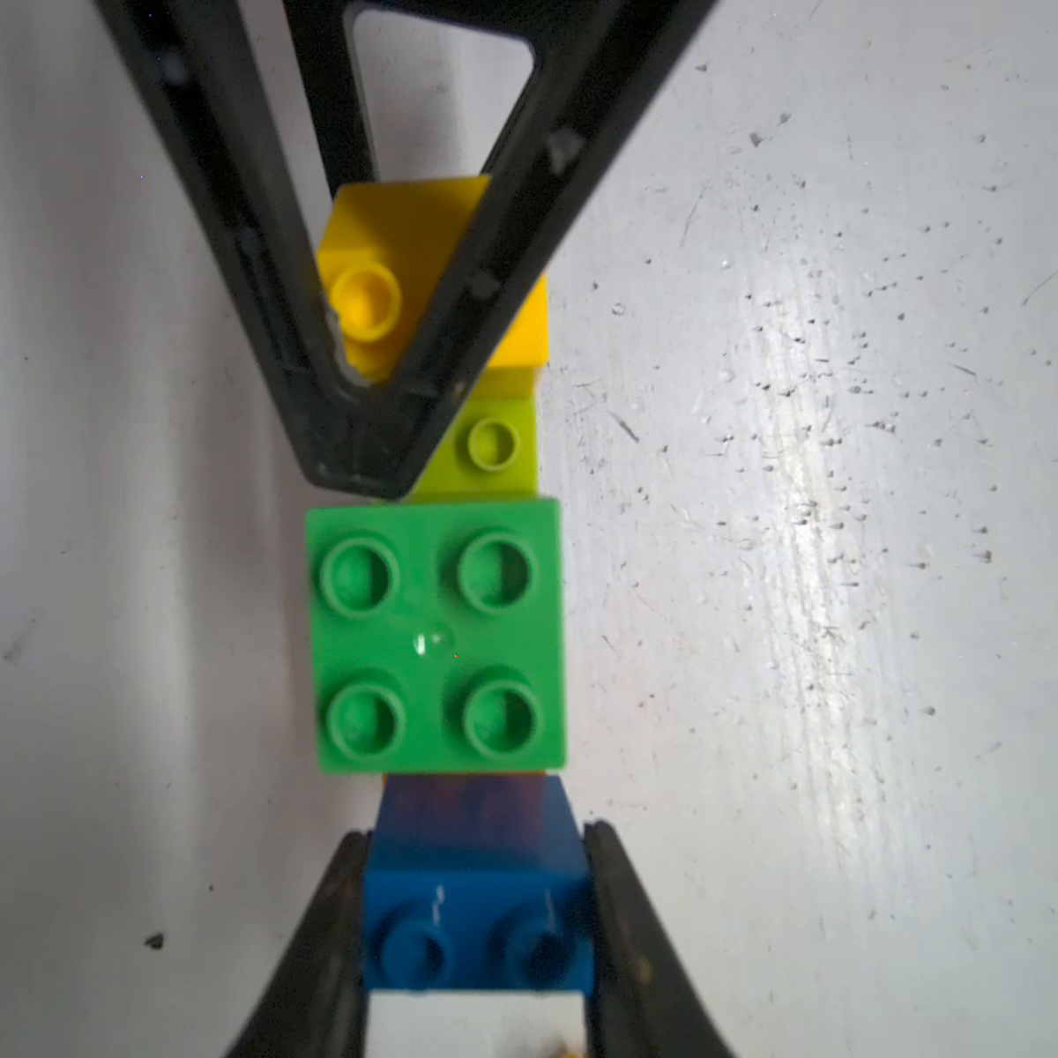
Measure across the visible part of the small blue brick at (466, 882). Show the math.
True size: about 2.8 cm
Edge pixels: (364, 881), (590, 884)
Apparent size = sqrt((590 - 364)^2 + (884 - 881)^2) = 226 px
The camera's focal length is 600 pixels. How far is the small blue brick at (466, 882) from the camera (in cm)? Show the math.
Distance = focal length * true size / apparent size = 600 * 2.8 / 226 = 7.4 cm
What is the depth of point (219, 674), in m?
0.173
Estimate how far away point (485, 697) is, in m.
0.078
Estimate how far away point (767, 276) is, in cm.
16.9
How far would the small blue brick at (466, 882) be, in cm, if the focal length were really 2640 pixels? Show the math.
Distance = focal length * true size / apparent size = 2640 * 2.8 / 226 = 32.7 cm
